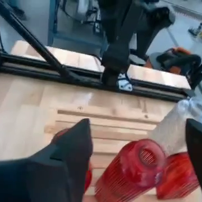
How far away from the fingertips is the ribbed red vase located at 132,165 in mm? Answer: around 89 millimetres
